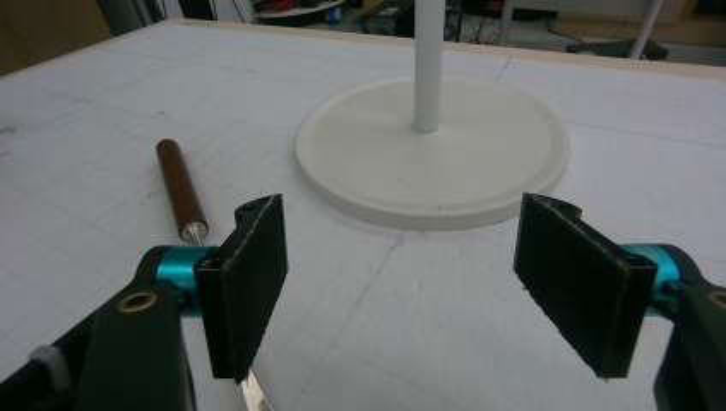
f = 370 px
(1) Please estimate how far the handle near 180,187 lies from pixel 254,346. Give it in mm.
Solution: 201 mm
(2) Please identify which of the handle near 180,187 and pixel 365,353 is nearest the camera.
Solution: Pixel 365,353
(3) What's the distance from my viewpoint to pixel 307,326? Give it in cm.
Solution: 18.1 cm
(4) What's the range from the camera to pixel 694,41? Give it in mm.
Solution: 1964 mm
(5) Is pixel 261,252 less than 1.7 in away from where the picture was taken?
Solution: No
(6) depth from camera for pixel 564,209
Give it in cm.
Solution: 8.8 cm
